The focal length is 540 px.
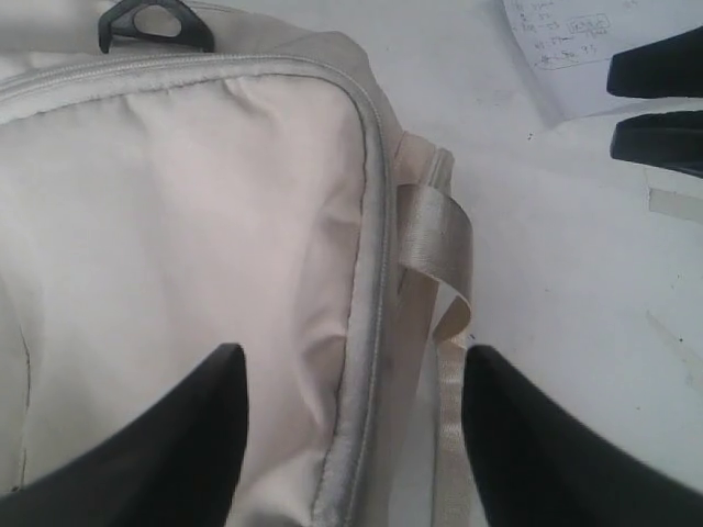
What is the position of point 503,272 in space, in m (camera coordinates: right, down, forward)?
(0.100, 0.022, 0.353)

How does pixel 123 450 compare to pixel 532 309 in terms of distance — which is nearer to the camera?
pixel 123 450

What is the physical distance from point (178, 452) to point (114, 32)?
0.663 feet

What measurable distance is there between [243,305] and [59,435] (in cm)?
11.4

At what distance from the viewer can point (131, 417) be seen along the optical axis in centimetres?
20.6

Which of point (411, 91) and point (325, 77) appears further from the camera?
point (411, 91)

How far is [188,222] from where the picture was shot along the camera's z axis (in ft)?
0.64

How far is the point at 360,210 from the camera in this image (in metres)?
0.17

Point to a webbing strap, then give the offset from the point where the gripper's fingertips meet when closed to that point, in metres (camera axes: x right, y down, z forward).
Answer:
(439,236), offset (0.033, -0.033, 0.087)

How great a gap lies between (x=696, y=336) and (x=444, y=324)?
18.3 centimetres

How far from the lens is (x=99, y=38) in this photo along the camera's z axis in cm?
22.4

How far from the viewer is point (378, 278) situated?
156mm

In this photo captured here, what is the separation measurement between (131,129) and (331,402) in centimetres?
12.2

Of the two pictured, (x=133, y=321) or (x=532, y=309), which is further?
(x=532, y=309)

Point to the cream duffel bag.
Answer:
(164,220)

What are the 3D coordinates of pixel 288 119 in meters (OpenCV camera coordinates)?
(-0.022, -0.042, 0.190)

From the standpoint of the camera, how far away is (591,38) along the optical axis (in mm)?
456

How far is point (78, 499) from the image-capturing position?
65mm

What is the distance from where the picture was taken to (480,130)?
41.1 cm
